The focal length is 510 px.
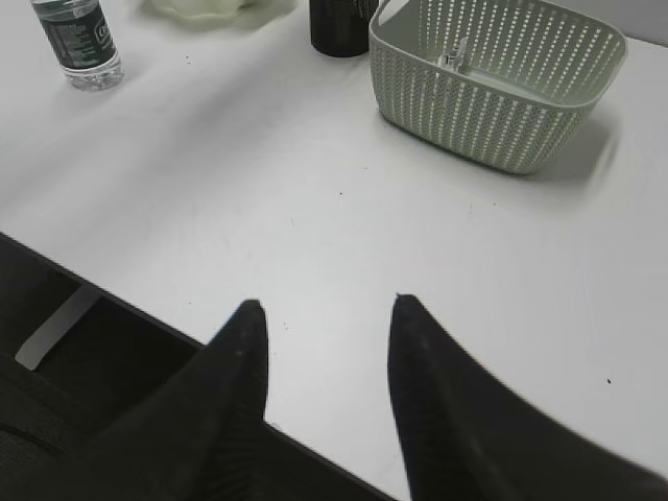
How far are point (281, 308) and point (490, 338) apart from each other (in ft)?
0.493

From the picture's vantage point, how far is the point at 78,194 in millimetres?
448

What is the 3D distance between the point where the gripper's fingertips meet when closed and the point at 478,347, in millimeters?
261

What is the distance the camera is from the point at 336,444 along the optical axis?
0.319 m

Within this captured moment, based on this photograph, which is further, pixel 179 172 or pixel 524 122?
pixel 179 172

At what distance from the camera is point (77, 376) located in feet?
3.552

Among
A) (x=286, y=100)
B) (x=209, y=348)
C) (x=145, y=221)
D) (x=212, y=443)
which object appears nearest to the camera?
(x=212, y=443)

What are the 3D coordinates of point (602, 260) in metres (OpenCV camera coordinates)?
(0.206, 0.023, 0.400)

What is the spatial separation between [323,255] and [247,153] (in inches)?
5.34

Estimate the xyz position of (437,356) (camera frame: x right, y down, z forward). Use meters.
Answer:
(0.018, 0.022, 0.091)

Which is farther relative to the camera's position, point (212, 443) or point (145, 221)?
point (145, 221)

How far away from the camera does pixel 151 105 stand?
20.41 inches

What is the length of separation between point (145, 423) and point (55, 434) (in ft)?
3.738

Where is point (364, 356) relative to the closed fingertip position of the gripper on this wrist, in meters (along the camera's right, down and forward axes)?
(0.021, 0.061, 0.232)

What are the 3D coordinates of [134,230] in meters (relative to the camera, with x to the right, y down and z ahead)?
(-0.167, -0.001, 0.423)

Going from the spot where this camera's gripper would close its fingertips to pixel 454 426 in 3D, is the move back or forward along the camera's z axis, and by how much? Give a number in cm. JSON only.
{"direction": "back", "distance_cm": 5.0}

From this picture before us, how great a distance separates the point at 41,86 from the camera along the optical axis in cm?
53.7

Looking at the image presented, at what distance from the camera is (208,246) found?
1.352ft

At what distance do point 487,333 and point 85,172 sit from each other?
36.9 cm

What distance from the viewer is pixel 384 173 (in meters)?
0.460

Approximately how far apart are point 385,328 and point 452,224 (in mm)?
112

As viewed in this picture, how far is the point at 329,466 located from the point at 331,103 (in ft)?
1.125

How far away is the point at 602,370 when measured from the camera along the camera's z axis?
0.346m

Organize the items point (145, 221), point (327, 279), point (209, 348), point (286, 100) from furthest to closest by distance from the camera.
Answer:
point (286, 100), point (145, 221), point (327, 279), point (209, 348)

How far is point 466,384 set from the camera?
82 mm

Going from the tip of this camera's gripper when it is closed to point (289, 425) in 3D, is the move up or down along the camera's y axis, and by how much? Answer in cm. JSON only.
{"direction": "down", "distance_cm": 9.8}
